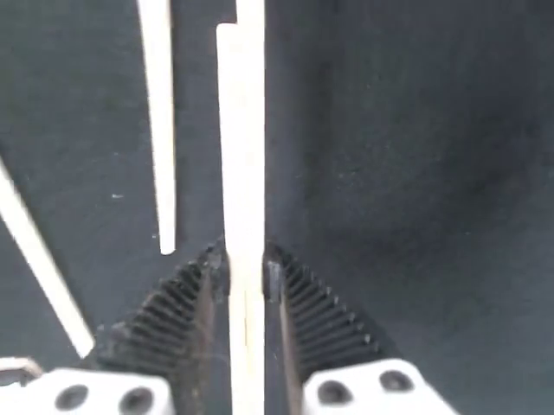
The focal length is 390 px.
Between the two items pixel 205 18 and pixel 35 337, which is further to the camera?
pixel 35 337

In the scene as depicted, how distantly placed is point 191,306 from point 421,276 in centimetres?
12.3

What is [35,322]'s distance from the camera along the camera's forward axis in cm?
17.4

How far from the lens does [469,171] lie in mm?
166

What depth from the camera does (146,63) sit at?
5.54 inches

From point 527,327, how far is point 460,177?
0.096 meters

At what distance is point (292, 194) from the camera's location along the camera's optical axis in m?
0.164

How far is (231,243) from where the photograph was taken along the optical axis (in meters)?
0.128

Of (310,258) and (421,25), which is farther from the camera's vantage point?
(310,258)

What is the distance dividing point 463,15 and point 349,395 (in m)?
0.135

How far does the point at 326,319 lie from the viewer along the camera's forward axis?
0.322 feet

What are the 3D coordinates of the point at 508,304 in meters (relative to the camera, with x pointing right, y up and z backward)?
(0.116, -0.050, -0.194)

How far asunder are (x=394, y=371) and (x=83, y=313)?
0.479 ft

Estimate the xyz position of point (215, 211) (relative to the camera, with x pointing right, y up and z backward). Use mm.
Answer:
(-24, -4, -164)

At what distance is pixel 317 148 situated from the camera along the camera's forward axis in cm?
15.8

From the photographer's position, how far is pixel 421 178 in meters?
0.166

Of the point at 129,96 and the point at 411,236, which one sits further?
the point at 411,236

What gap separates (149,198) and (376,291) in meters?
0.112

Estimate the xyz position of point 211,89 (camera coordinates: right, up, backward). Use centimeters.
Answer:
(-2.2, 4.2, -14.6)

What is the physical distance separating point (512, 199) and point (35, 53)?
197 millimetres

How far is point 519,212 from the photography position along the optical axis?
17.5cm
